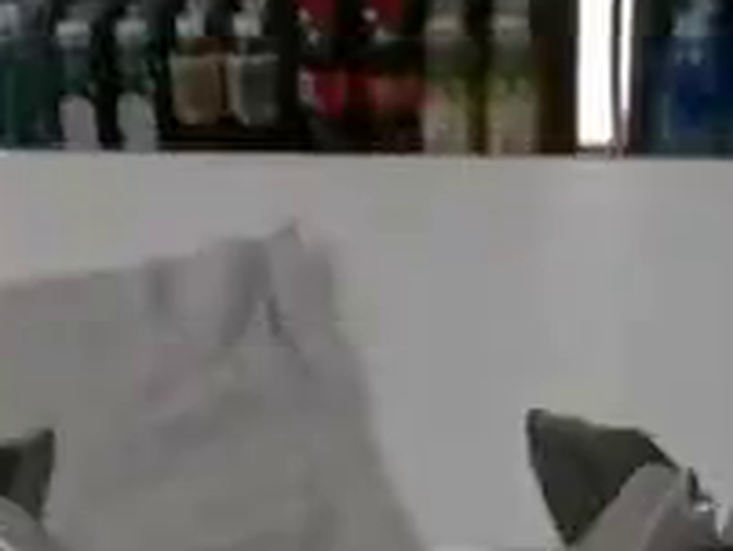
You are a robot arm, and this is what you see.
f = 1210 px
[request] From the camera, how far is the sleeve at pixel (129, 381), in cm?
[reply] 41.7
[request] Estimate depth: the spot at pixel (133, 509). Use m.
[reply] 0.362
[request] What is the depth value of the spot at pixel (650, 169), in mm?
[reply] 528
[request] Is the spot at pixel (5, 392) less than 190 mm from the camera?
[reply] No
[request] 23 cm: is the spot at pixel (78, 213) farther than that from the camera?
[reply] Yes
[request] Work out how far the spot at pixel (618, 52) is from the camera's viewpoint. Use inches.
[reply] 45.3
